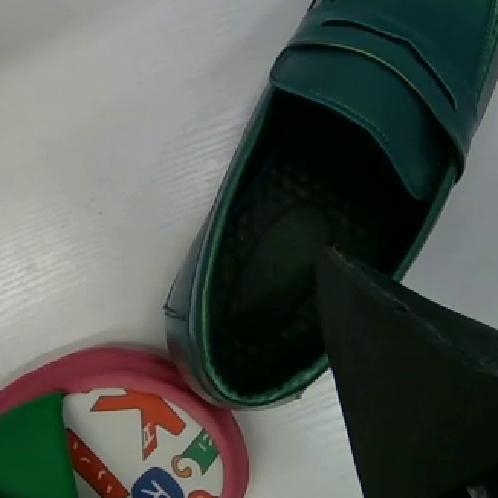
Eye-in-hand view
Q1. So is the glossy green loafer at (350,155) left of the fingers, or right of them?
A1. right

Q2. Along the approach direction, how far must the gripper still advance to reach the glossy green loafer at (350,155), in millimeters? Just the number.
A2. 107

